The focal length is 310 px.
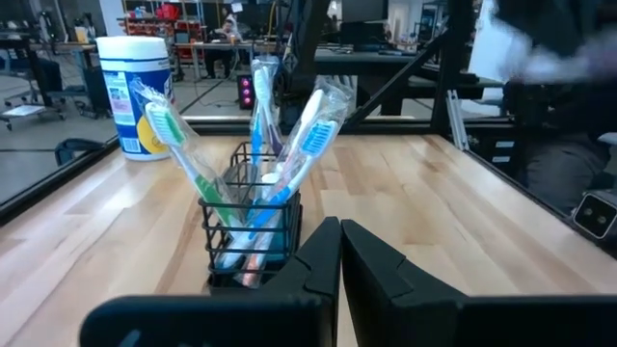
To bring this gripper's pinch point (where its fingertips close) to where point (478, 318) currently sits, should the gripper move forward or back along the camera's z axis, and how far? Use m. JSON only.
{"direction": "back", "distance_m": 0.074}

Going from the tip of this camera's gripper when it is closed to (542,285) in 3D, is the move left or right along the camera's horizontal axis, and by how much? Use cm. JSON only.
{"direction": "right", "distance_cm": 23.0}

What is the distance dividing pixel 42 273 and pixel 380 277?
0.411 metres

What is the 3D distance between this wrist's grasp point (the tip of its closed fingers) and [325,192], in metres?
0.393

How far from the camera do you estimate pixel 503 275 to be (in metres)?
0.335

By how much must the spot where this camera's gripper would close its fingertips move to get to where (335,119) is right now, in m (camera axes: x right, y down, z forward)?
(0.008, -0.062, 0.121)

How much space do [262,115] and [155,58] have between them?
34.0 cm

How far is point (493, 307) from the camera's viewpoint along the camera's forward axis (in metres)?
0.035

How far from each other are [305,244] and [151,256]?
13.23 inches

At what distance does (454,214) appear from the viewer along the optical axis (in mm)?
448

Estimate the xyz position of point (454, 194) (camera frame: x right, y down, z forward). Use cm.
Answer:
(23.2, 2.9, 50.3)

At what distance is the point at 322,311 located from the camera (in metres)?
0.035

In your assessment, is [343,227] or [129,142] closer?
[343,227]

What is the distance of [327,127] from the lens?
0.749ft

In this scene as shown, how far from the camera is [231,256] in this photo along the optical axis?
0.996ft

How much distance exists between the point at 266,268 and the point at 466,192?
1.189 ft

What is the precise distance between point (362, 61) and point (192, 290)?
0.977 meters

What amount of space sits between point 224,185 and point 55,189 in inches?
16.13

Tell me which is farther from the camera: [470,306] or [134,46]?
[134,46]

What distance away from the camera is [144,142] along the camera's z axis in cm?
59.9

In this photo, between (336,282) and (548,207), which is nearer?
(336,282)

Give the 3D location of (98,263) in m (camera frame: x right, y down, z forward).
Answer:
(-0.238, 0.097, 0.346)

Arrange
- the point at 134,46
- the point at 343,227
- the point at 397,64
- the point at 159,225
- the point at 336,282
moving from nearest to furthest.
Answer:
the point at 336,282 → the point at 343,227 → the point at 159,225 → the point at 134,46 → the point at 397,64

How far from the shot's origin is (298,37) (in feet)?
1.946

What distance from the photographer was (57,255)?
35.7 cm

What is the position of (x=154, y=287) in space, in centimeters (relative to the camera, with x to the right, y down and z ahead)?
(-15.9, 11.3, 31.6)

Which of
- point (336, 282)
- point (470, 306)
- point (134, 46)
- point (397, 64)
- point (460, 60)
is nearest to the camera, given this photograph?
point (470, 306)
